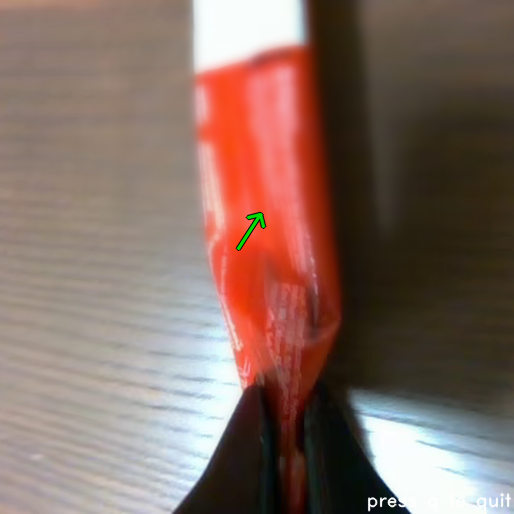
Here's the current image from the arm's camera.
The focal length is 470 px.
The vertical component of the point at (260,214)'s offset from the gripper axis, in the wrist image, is 4.2 cm up.
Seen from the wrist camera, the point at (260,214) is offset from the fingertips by 0.3 cm left.
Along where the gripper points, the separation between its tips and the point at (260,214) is 1.1 cm.
